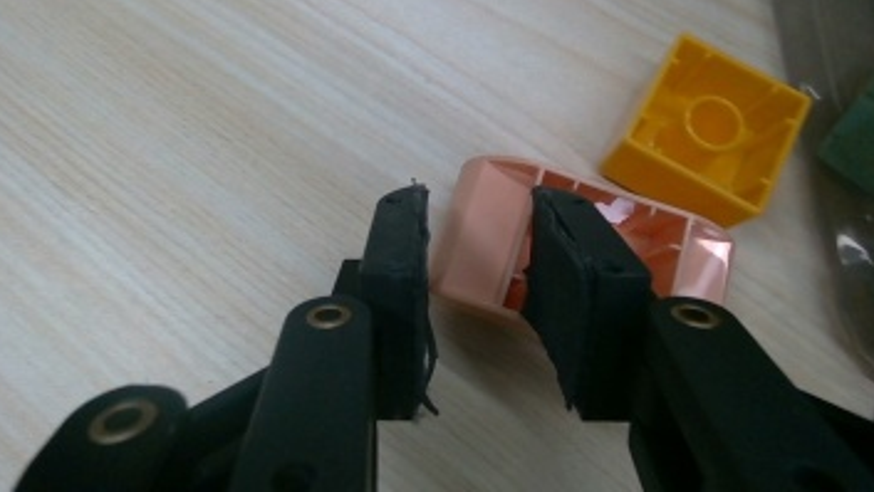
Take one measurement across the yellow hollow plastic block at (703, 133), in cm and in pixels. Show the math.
True size ~ 3.1 cm
Opposite edges: (644, 104), (779, 171)
Size in the image = sqrt((779 - 644)**2 + (171 - 104)**2) = 151 px
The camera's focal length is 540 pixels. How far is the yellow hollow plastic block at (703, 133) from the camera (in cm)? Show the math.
Depth = focal length * true size / size in the image = 540 * 3.1 / 151 = 11.1 cm
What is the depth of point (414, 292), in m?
0.073
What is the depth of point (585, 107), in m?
0.141
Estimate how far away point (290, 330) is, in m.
0.066
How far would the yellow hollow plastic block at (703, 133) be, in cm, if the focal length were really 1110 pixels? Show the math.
Depth = focal length * true size / size in the image = 1110 * 3.1 / 151 = 22.8 cm
